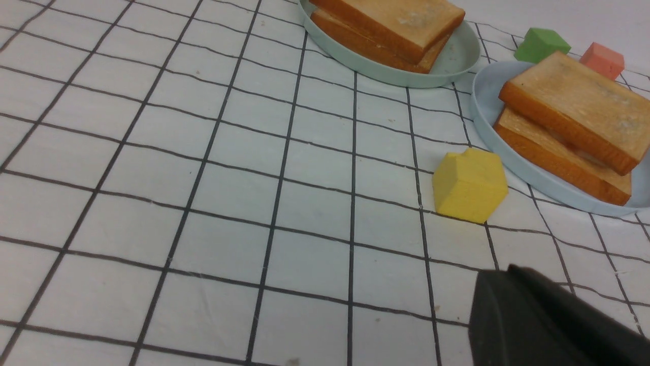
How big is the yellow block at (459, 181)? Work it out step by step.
Actual size ≈ 5.3 cm
Opposite edges: (433, 175), (507, 194)
Size in the image = √((507 - 433)² + (194 - 175)²) = 76 px
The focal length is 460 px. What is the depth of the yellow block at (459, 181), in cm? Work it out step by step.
Depth = focal length × actual size / size in the image = 460 × 5.3 / 76 = 32.1 cm
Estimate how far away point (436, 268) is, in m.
0.284
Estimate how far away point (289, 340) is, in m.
0.223
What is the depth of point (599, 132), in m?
0.363
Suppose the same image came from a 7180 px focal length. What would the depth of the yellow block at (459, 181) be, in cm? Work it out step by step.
Depth = focal length × actual size / size in the image = 7180 × 5.3 / 76 = 500.7 cm
